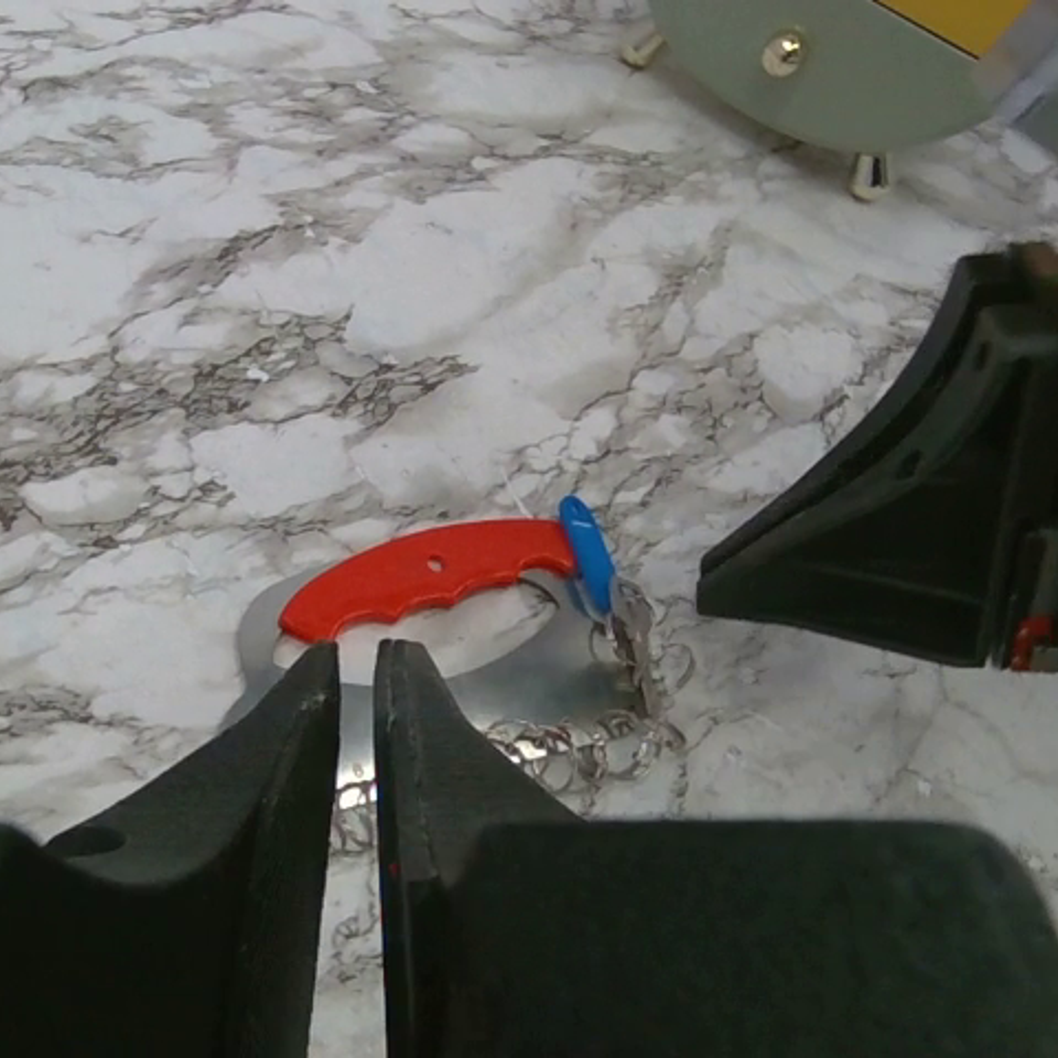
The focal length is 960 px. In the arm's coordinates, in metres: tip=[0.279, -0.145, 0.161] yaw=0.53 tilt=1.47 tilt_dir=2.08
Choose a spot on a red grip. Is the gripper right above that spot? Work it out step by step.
Red grip: pixel (446, 563)
Where the gripper would land: (250, 891)
Offset right in the image ≈ 0.059 m
Offset up in the image ≈ 0.112 m
Image right, in the arm's axes = (cos(yaw), sin(yaw)) = (cos(0.53), sin(0.53)) = (0.863, 0.506)
Image up, in the arm's axes = (-sin(yaw), cos(yaw)) = (-0.506, 0.863)
Move = offset right × image right + offset up × image up = 0.059 × (0.863, 0.506) + 0.112 × (-0.506, 0.863) = (-0.006, 0.127) m
Goal = tip + move = (0.279, -0.145) + (-0.006, 0.127) = (0.273, -0.018) m
Length of the move = √((-0.006)² + 0.127²) = 0.127 m
Lined up (within 0.02 m)? 0.127 ≥ 0.02, so no
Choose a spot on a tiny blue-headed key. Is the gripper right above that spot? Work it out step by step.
Tiny blue-headed key: pixel (574, 516)
Where the gripper would land: (250, 891)
Offset right in the image ≈ 0.107 m
Offset up in the image ≈ 0.137 m
Image right, in the arm's axes = (cos(yaw), sin(yaw)) = (cos(0.53), sin(0.53)) = (0.863, 0.506)
Image up, in the arm's axes = (-sin(yaw), cos(yaw)) = (-0.506, 0.863)
Move = offset right × image right + offset up × image up = 0.107 × (0.863, 0.506) + 0.137 × (-0.506, 0.863) = (0.023, 0.172) m
Goal = tip + move = (0.279, -0.145) + (0.023, 0.172) = (0.302, 0.027) m
Length of the move = √(0.023² + 0.172²) = 0.174 m
Lined up (within 0.02 m)? 0.174 ≥ 0.02, so no
